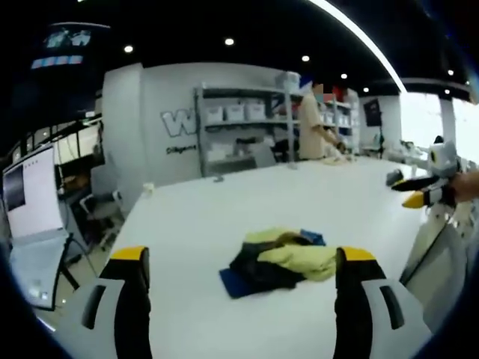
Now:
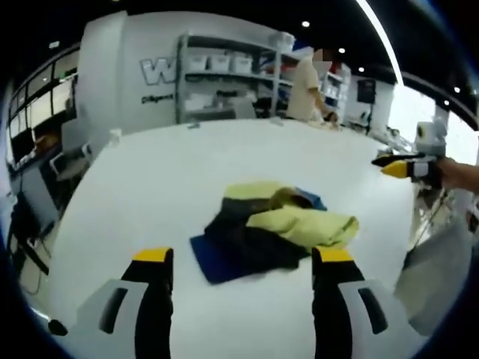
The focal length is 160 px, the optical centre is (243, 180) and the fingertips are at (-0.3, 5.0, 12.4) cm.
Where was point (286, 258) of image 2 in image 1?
[286, 281]
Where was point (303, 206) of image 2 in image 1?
[302, 244]
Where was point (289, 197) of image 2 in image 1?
[290, 238]
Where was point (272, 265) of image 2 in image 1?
[276, 285]
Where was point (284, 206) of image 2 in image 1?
[285, 245]
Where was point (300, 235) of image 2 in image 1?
[295, 264]
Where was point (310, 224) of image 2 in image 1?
[303, 256]
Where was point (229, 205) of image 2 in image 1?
[246, 247]
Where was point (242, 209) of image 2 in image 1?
[254, 249]
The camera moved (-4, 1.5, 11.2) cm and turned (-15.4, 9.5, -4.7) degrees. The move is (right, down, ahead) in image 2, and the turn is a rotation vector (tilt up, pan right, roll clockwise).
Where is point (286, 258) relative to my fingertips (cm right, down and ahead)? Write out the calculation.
Same point in image 1: (286, 281)
Lens distortion: large, but it mostly cancels out here
Corrected for the turn = (286, 281) rotated by (15.4, -9.5, 4.7) degrees = (250, 228)
Parallax in x = 250 − 286 = -36 px
Pixels from centre = 250 − 243 = 7 px
Depth = (focal length × move right − pixels from centre × move ahead) ÷ parallax = (160 × (-4) − 7 × 11.2) ÷ (-36) = (-640 − 78.4) ÷ (-36) = -718.4 ÷ (-36) = 20.0 cm
Right of the camera ≈ 6.0 cm
Down from the camera ≈ 11.0 cm
From the fingertips = (right, down, depth) − fingertips = (6.0, 11.0, 20.0) − (-0.3, 5.0, 12.4) = (6.3, 6.0, 7.6) cm
Between the fingers? no
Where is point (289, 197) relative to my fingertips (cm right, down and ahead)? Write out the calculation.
Same point in image 1: (290, 238)
Lens distortion: small
Corrected for the turn = (290, 238) rotated by (15.4, -9.5, 4.7) degrees = (258, 194)
Parallax in x = 258 − 289 = -31 px
Pixels from centre = 258 − 243 = 15 px
Depth = (focal length × move right − pixels from centre × move ahead) ÷ parallax = (160 × (-4) − 15 × 11.2) ÷ (-31) = (-640 − 168) ÷ (-31) = -808 ÷ (-31) = 26.1 cm
Right of the camera ≈ 7.7 cm
Down from the camera ≈ 3.0 cm
From the fingertips = (right, down, depth) − fingertips = (7.7, 3.0, 26.1) − (-0.3, 5.0, 12.4) = (8.0, -2.0, 13.7) cm
Between the fingers? no
